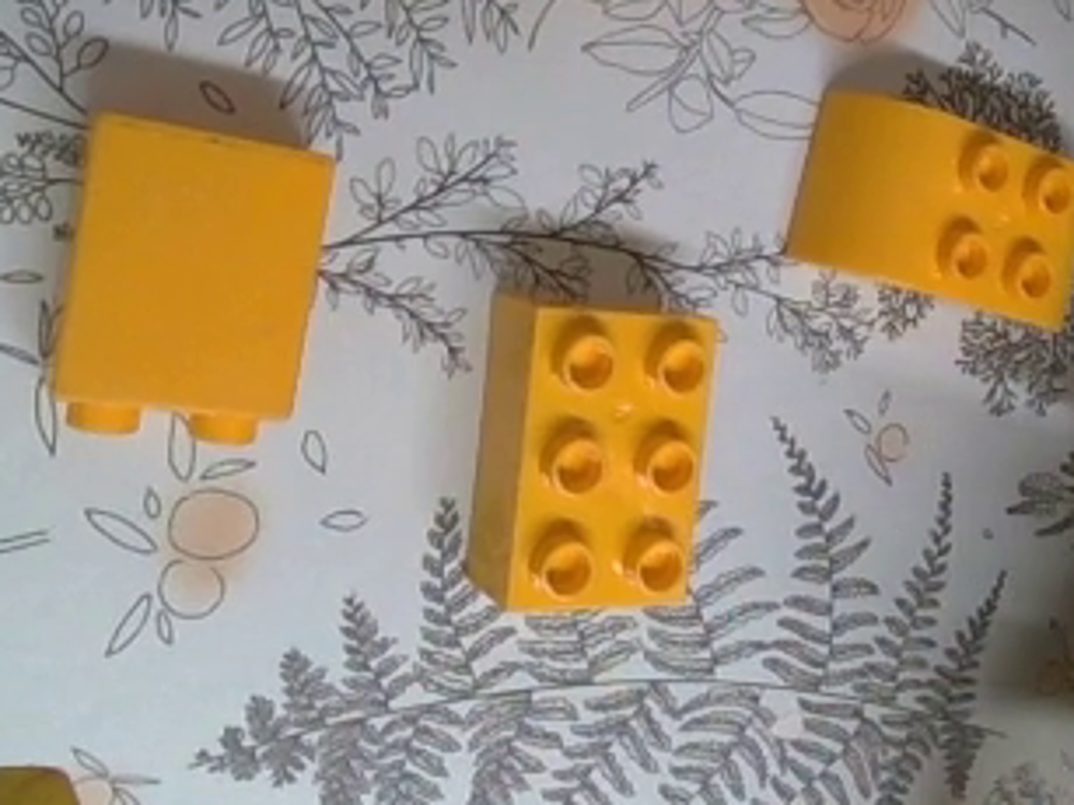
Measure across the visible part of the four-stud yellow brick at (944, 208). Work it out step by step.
Real span ≈ 3.0 cm
Edge pixels: (922, 290), (968, 124)
Apparent span = √((968 − 922)² + (290 − 124)²) = 172 px
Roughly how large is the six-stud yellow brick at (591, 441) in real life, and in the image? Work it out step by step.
Real span ≈ 4.5 cm
Edge pixels: (573, 607), (605, 314)
Apparent span = √((605 − 573)² + (607 − 314)²) = 295 px
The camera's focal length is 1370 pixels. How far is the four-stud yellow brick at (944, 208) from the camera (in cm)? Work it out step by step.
Distance = focal length × real span / apparent span = 1370 × 3.0 / 172 = 23.9 cm
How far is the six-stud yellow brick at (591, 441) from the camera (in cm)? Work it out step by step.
Distance = focal length × real span / apparent span = 1370 × 4.5 / 295 = 20.9 cm
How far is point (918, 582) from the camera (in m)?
0.275
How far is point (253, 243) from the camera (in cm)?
18.7
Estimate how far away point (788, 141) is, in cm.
24.7
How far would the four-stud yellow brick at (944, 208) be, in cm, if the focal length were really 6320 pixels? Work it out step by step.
Distance = focal length × real span / apparent span = 6320 × 3.0 / 172 = 110.2 cm
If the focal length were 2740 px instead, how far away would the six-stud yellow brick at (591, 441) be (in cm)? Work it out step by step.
Distance = focal length × real span / apparent span = 2740 × 4.5 / 295 = 41.8 cm
